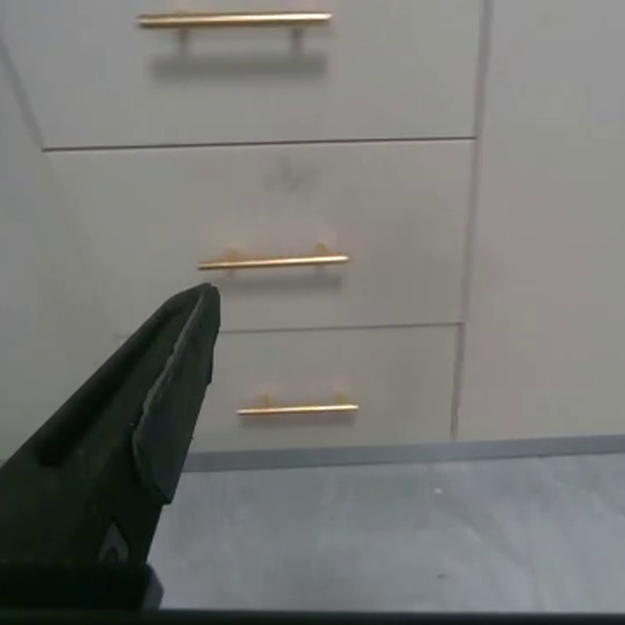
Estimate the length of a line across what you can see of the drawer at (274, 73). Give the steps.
True span ≈ 40.0 cm
Edges: (18, 73), (476, 73)
Apparent span = 476 − 18 = 458 px
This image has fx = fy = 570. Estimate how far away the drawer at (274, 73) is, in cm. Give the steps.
Distance = focal length × true span ÷ apparent span = 570 × 40.0 ÷ 458 = 49.8 cm
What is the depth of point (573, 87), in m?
0.519
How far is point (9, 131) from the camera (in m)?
0.513
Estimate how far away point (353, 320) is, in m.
0.682
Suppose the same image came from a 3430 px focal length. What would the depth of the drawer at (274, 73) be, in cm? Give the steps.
Distance = focal length × true span ÷ apparent span = 3430 × 40.0 ÷ 458 = 299.6 cm
